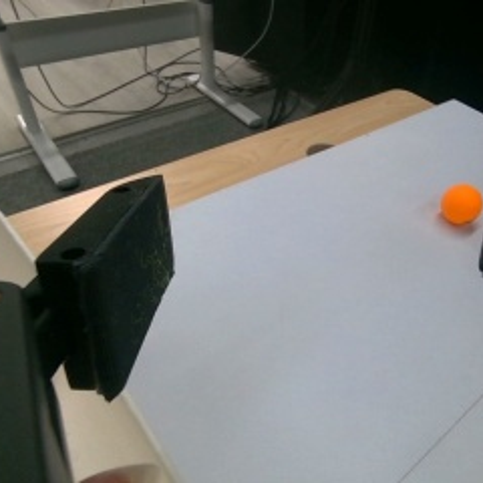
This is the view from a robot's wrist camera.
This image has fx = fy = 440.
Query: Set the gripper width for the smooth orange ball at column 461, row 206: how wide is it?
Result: The estimated width of the smooth orange ball at column 461, row 206 is 0.038 metres.
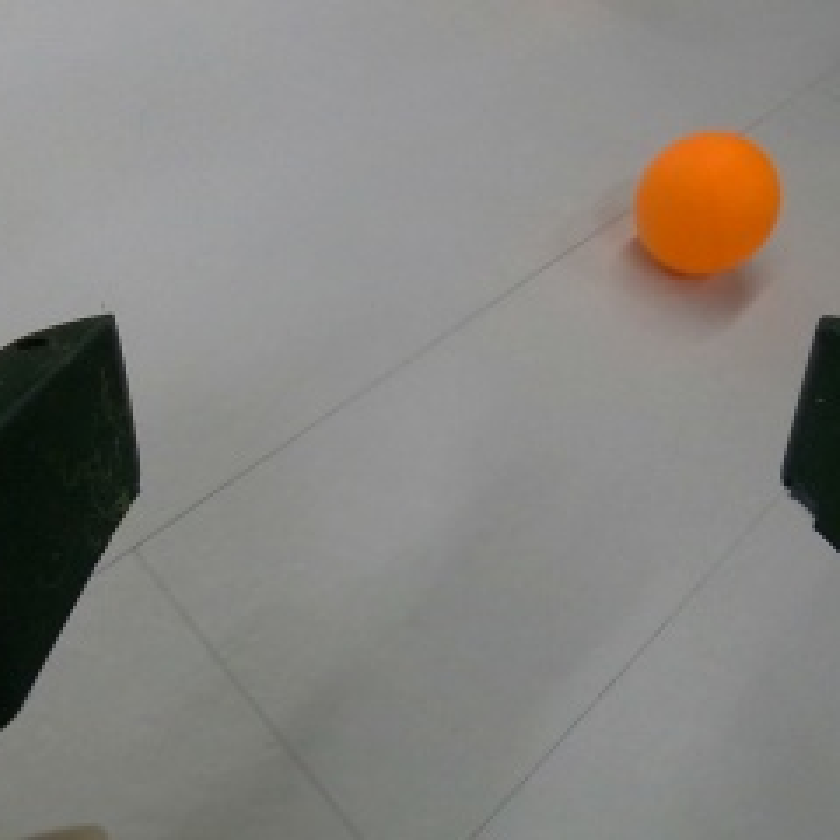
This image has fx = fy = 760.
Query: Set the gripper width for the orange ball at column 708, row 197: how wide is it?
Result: The estimated width of the orange ball at column 708, row 197 is 0.038 metres.
